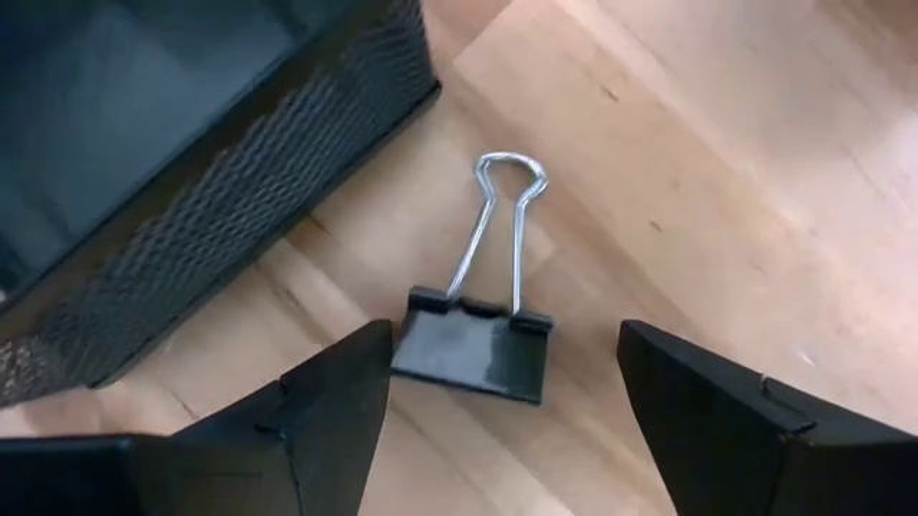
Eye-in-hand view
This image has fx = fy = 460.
How do I get my jaws over to the black binder clip near (474,349)? Need all three directions. (Unit: millimeters) Use signs: + is right and down and forward.
-9, 2, -3
